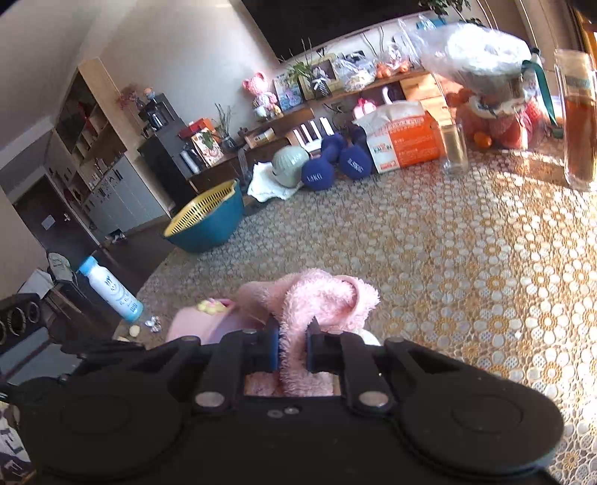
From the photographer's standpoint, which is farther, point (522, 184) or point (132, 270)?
point (132, 270)

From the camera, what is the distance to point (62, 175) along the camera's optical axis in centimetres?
348.1

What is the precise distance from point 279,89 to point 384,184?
5.817 ft

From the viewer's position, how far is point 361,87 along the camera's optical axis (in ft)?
4.32

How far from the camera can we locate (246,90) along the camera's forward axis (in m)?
1.90

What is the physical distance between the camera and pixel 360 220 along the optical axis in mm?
375

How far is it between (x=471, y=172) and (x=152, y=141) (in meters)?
2.65

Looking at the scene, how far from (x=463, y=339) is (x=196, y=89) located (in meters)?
2.57

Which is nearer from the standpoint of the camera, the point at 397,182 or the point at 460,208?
the point at 460,208

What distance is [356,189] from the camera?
449 millimetres

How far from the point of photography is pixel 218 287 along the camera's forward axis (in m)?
0.42

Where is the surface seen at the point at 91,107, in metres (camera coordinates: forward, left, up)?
(2.238, 2.342, 1.702)

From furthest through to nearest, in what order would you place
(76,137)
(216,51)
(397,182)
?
(76,137) > (216,51) > (397,182)

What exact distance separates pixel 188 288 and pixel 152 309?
9.7 cm

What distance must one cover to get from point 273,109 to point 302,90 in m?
0.27

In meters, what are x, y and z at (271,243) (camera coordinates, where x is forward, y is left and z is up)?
(0.443, 0.036, 0.018)

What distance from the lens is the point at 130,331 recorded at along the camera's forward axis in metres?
0.44

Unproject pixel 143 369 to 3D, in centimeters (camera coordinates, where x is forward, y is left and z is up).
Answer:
(6.4, 4.2, -3.2)

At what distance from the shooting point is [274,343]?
9.9 cm

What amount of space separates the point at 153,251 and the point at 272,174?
229.8cm

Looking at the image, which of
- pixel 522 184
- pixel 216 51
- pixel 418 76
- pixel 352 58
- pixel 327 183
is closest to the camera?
pixel 522 184

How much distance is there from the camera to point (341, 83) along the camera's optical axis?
1.50 m

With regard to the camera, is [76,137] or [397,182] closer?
[397,182]
